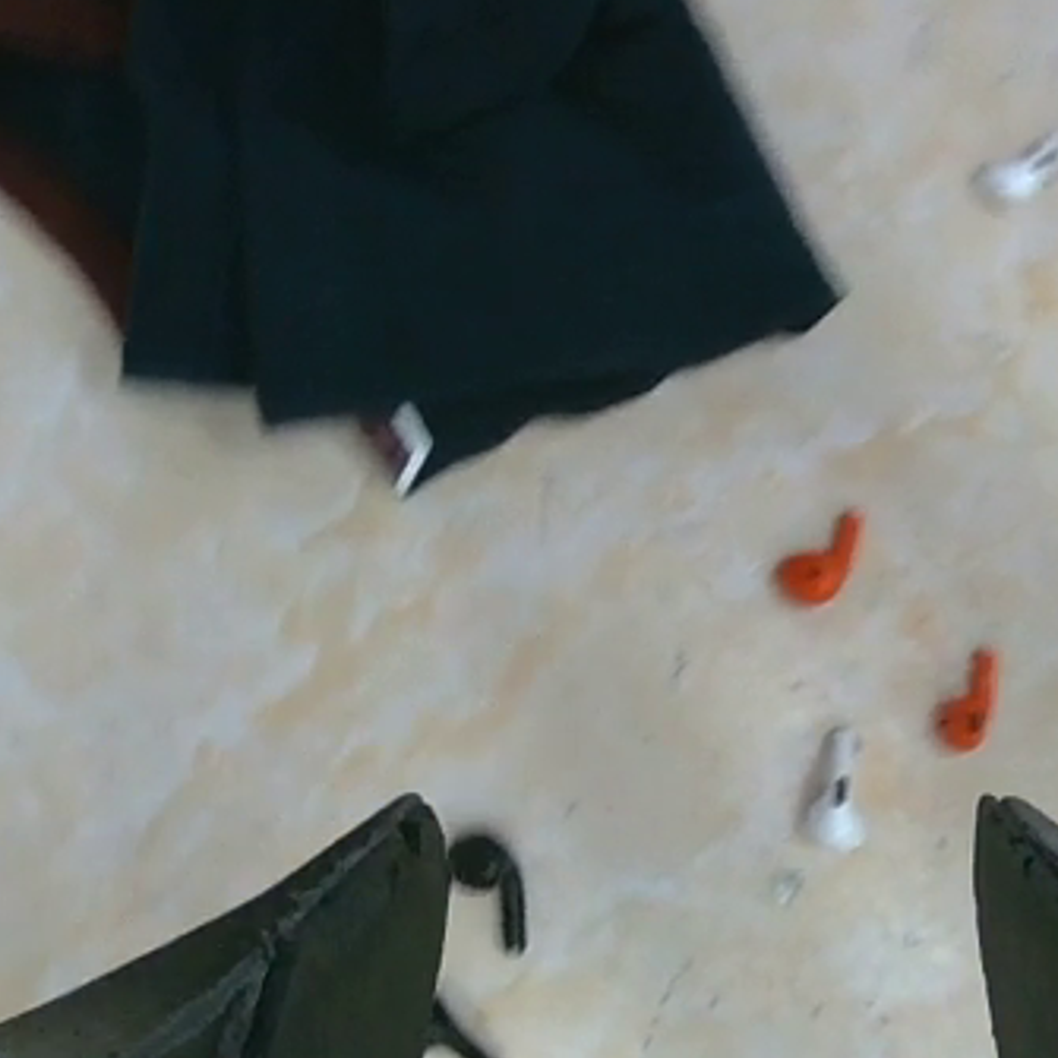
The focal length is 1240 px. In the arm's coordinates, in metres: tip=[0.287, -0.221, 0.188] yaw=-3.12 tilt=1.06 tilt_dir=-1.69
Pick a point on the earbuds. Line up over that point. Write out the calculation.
Earbuds: pixel (838, 794)
Going straight down, the gripper lands at: (555, 862)
Error right in the picture ≈ 0.074 m
Error up in the picture ≈ 0.018 m
Picture right, in the arm's axes = (cos(yaw), sin(yaw)) = (cos(-3.12), sin(-3.12)) = (-1.000, -0.022)
Picture up, in the arm's axes = (-sin(yaw), cos(yaw)) = (0.022, -1.000)
Move = error right · picture right + error up · picture up = 0.074 · (-1.000, -0.022) + 0.018 · (0.022, -1.000) = (-0.074, -0.020) m
Target = tip + move = (0.287, -0.221) + (-0.074, -0.020) = (0.213, -0.241) m
Length of the move = √((-0.074)² + (-0.020)²) = 0.077 m
Lined up before moving (within 0.02 m)? 0.077 ≥ 0.02, so no
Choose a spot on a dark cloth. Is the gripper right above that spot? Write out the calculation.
Dark cloth: pixel (440, 168)
Going straight down, the gripper lands at: (555, 862)
Error right in the picture ≈ -0.037 m
Error up in the picture ≈ 0.158 m
Picture right, in the arm's axes = (cos(yaw), sin(yaw)) = (cos(-3.12), sin(-3.12)) = (-1.000, -0.022)
Picture up, in the arm's axes = (-sin(yaw), cos(yaw)) = (0.022, -1.000)
Move = error right · picture right + error up · picture up = -0.037 · (-1.000, -0.022) + 0.158 · (0.022, -1.000) = (0.040, -0.157) m
Target = tip + move = (0.287, -0.221) + (0.040, -0.157) = (0.327, -0.378) m
Length of the move = √(0.040² + (-0.157)²) = 0.162 m
Lined up (within 0.02 m)? 0.162 ≥ 0.02, so no
